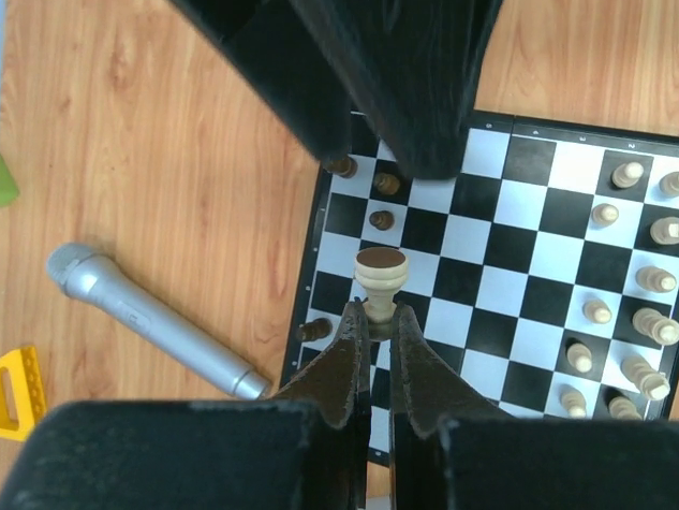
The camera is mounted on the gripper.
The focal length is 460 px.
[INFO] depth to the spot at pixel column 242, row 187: 41.8 centimetres.
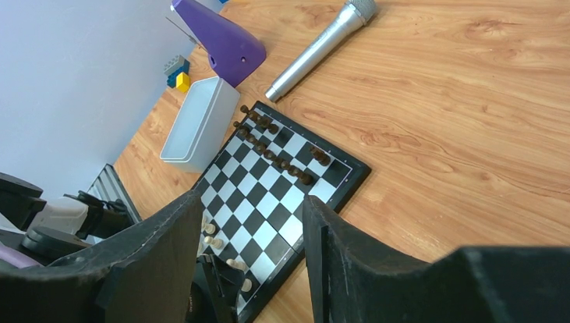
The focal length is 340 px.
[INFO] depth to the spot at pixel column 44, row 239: 22.1 centimetres.
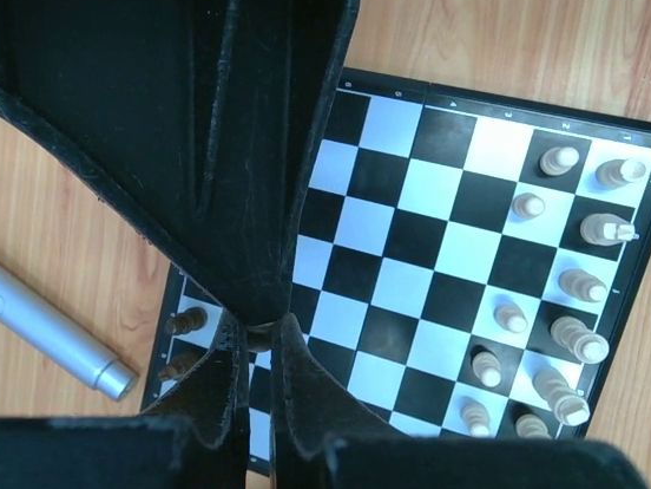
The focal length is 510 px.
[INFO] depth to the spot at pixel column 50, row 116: 7.7 centimetres.
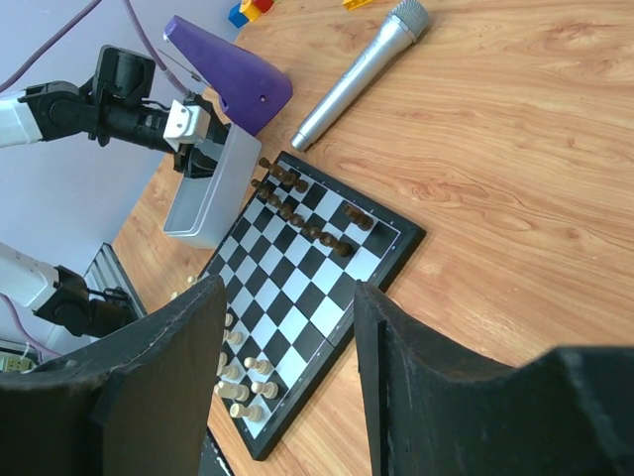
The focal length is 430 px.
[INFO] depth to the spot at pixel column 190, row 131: 52.5 centimetres.
